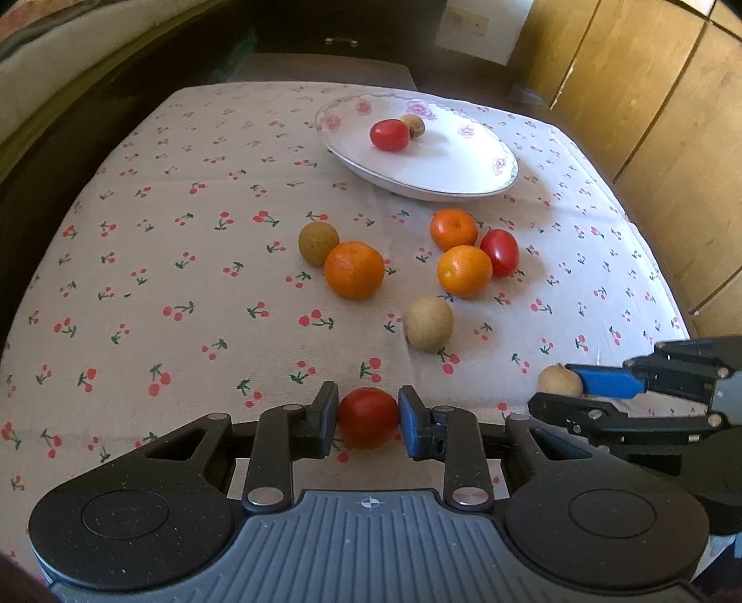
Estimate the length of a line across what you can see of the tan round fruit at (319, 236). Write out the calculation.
Physical size ≈ 2.6 cm
Endpoints: (304, 258), (329, 224)
Size in pixels = √((329 - 304)² + (258 - 224)²) = 42 px
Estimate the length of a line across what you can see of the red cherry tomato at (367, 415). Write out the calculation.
Physical size ≈ 2.6 cm
Endpoints: (358, 388), (378, 446)
Size in pixels = √((378 - 358)² + (446 - 388)²) = 61 px
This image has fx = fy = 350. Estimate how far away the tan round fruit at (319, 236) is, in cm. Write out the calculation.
Depth = focal length · physical size / size in pixels = 350 · 2.6 / 42 = 21.7 cm
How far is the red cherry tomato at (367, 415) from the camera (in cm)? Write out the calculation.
Depth = focal length · physical size / size in pixels = 350 · 2.6 / 61 = 14.9 cm
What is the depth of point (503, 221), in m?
0.277
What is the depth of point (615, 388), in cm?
16.4
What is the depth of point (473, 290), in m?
0.211
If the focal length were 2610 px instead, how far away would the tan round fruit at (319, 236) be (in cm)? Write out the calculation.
Depth = focal length · physical size / size in pixels = 2610 · 2.6 / 42 = 161.6 cm
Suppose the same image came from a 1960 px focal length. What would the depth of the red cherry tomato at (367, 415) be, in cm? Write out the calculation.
Depth = focal length · physical size / size in pixels = 1960 · 2.6 / 61 = 83.5 cm
